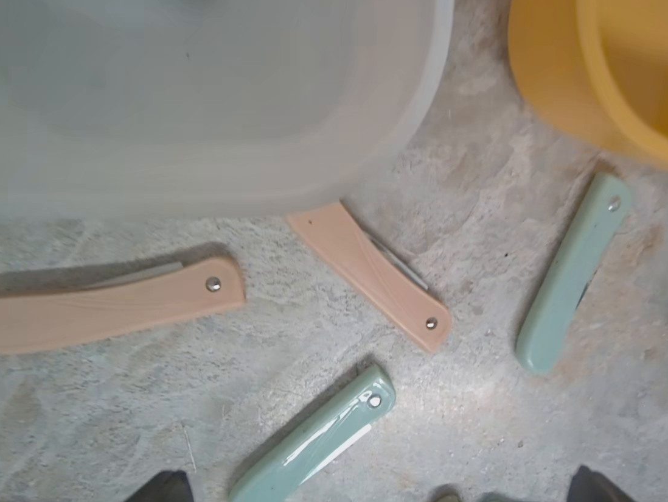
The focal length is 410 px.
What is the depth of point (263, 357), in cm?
18.9
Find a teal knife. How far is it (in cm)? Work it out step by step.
Position in the image: (342, 420)
Edges: (293, 430), (324, 466)
Span in the image = √((324 - 293)² + (466 - 430)²) = 48 px
Real span ≈ 2.2 cm
Depth = focal length × real span / span in the image = 410 × 2.2 / 48 = 18.8 cm
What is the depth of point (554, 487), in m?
0.240
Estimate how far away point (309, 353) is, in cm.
19.3
